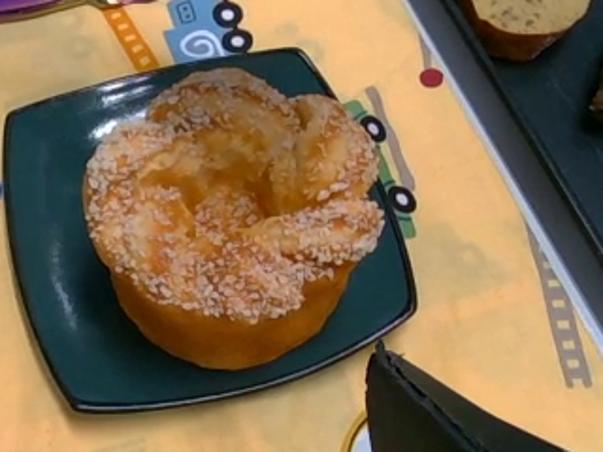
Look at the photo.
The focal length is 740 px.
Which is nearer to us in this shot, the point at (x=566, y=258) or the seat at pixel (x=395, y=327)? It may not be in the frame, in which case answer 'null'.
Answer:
null
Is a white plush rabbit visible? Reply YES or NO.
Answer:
NO.
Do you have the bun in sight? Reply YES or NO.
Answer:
YES.
